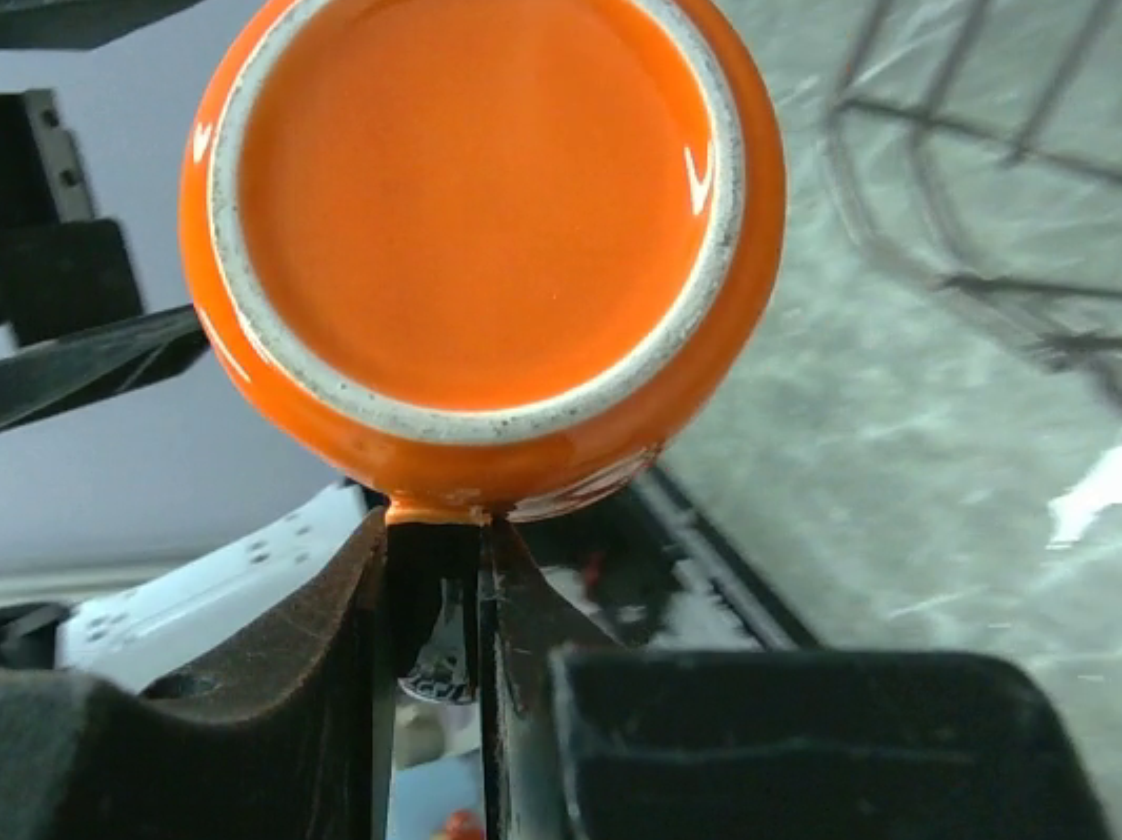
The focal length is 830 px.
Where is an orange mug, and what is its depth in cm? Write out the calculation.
Location: (485, 211)
Endpoints: (256, 17), (710, 390)
Apparent size = sqrt((710 - 256)**2 + (390 - 17)**2) = 588 px
True size ~ 7.5 cm
Distance = focal length * true size / apparent size = 830 * 7.5 / 588 = 10.6 cm
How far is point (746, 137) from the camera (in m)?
0.102
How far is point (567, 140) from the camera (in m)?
0.105
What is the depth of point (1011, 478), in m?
0.285
